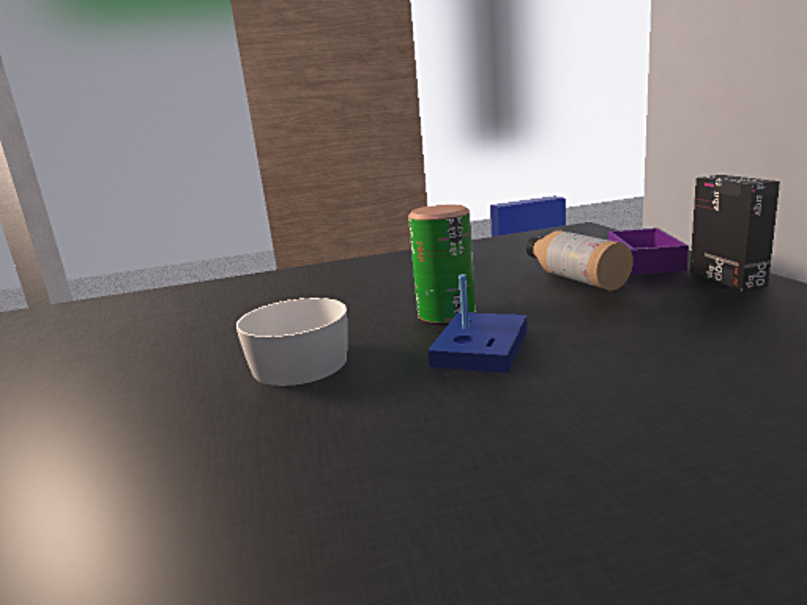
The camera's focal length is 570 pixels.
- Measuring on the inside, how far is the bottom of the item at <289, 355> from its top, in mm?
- 47 mm
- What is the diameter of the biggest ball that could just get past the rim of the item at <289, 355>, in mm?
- 101 mm
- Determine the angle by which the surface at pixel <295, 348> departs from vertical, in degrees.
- 5°
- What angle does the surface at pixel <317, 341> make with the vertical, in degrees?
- 5°
